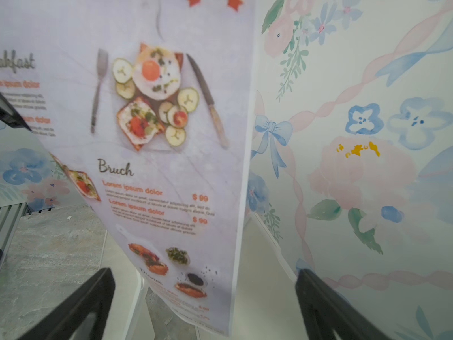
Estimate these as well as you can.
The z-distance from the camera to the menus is 95 millimeters.
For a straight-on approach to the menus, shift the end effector 43 millimeters to the left and 83 millimeters up.
